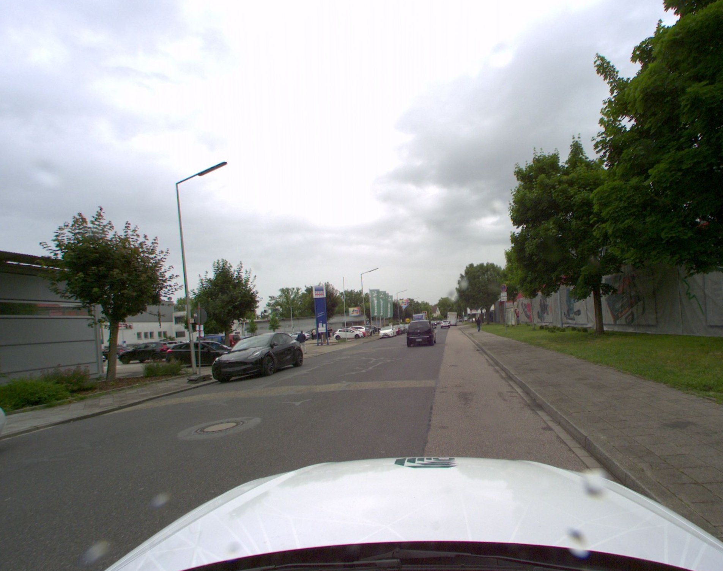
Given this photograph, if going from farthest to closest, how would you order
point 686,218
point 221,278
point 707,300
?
point 221,278, point 707,300, point 686,218

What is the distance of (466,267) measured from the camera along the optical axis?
60972 millimetres

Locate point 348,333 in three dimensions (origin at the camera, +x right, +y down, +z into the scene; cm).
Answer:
(-131, 636, 4956)

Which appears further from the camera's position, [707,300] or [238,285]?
[238,285]

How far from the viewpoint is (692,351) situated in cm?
782

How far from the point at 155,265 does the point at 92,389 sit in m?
4.97

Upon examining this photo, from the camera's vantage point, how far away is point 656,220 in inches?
344

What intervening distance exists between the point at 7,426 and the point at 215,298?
18.8 meters

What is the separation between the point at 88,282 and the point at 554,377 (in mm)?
16474

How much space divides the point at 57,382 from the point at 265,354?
6369 millimetres

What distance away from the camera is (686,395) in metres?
4.73

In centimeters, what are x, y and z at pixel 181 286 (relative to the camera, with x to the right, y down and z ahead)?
(-768, 13, 1784)

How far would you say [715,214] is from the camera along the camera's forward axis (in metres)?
7.71

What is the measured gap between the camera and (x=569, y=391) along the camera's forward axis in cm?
603

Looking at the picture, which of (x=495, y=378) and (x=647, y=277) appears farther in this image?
(x=647, y=277)

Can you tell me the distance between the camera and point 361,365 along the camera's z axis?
13498mm

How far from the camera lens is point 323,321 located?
3848cm

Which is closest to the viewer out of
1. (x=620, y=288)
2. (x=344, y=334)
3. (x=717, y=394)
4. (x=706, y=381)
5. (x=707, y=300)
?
(x=717, y=394)

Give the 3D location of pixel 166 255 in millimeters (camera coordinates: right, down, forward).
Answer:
(-7741, -1110, 16813)

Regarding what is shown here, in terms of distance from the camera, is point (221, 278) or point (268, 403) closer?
point (268, 403)

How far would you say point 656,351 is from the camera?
28.1ft

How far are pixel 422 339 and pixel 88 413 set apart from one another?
15396mm

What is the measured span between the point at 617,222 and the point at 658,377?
3.70 metres
